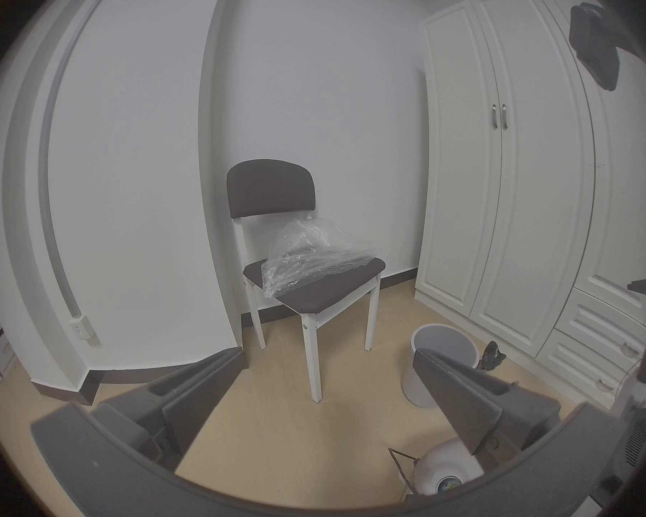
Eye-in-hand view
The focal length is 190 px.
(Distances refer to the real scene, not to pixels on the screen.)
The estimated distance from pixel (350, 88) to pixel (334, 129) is 0.27 m.
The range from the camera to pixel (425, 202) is 1.23 m.
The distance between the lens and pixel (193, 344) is 0.57 m.
